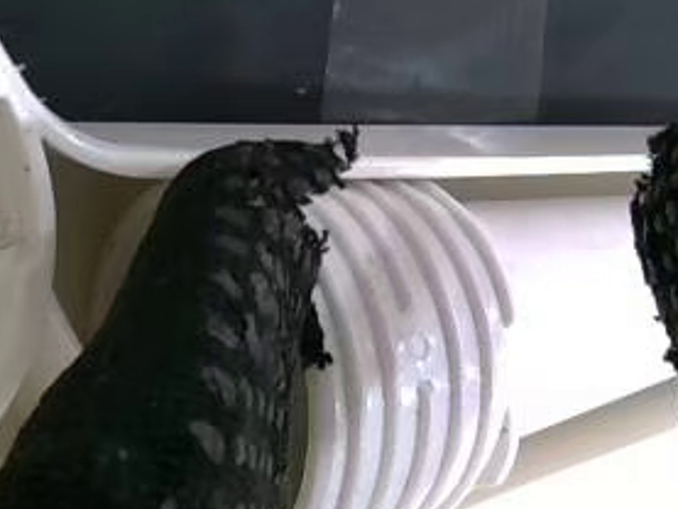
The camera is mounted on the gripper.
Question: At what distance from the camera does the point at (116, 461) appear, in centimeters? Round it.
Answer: Roughly 6 cm from the viewpoint.

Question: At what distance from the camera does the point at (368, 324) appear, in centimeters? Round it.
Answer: Roughly 10 cm from the viewpoint.

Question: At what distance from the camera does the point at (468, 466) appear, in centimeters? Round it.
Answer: Roughly 12 cm from the viewpoint.

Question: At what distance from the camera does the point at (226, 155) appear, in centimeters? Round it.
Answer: Roughly 10 cm from the viewpoint.

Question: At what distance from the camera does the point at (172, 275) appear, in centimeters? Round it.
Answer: Roughly 8 cm from the viewpoint.

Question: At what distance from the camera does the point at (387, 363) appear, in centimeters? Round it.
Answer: Roughly 11 cm from the viewpoint.

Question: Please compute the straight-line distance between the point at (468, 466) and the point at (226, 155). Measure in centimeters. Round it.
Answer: They're about 5 cm apart.

